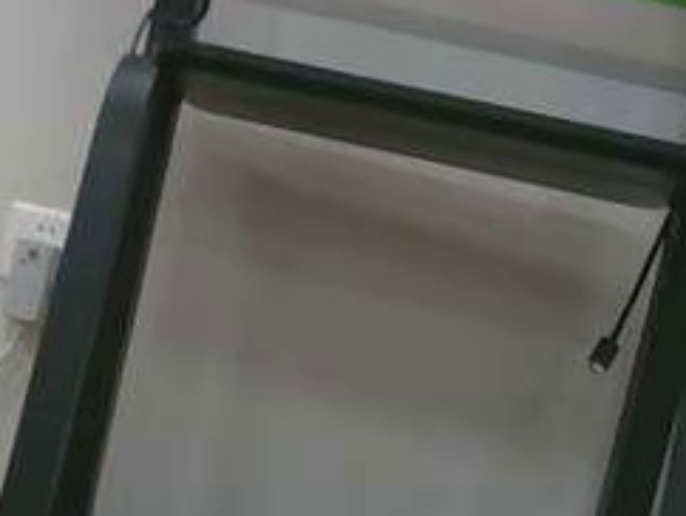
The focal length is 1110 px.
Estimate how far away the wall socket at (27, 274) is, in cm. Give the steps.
Physical size ≈ 12.5 cm
Opposite edges: (18, 321), (40, 207)
Size in the image = √((40 − 18)² + (321 − 207)²) = 116 px
Distance from the camera = focal length × physical size ÷ size in the image = 1110 × 12.5 ÷ 116 = 119.6 cm
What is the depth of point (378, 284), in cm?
117.5
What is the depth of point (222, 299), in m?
1.186
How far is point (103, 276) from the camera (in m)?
0.919
